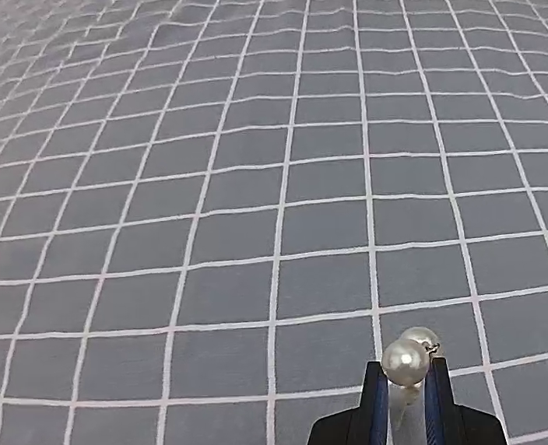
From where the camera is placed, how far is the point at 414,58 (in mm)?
381

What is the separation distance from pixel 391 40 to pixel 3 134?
36.0 centimetres

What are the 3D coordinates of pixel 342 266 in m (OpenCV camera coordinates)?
(0.035, 0.023, 0.243)

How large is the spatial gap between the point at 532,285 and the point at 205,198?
19.3cm

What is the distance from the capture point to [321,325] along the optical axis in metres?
0.222

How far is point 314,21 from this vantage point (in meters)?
0.437

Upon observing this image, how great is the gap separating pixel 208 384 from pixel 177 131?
19.3 centimetres

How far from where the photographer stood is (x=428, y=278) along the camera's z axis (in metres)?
0.231

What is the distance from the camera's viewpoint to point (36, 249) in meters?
0.281

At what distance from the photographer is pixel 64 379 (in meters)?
0.220

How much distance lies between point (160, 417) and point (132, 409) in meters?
0.015

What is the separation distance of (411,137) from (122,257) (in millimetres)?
199

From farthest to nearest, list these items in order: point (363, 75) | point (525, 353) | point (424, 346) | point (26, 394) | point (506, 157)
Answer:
point (363, 75) > point (506, 157) > point (26, 394) > point (525, 353) > point (424, 346)

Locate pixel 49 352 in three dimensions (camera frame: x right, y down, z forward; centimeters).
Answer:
(-12.5, 6.4, 23.1)

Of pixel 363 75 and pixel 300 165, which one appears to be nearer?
pixel 300 165

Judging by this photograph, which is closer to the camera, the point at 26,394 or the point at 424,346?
the point at 424,346

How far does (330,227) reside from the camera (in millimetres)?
261

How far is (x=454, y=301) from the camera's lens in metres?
0.219

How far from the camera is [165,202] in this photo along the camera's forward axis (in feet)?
0.957

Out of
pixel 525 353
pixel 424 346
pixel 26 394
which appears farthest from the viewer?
pixel 26 394

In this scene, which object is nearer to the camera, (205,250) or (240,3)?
(205,250)

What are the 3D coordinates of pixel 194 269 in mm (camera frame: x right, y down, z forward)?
(-43, 24, 254)

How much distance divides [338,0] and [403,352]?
17.34 inches
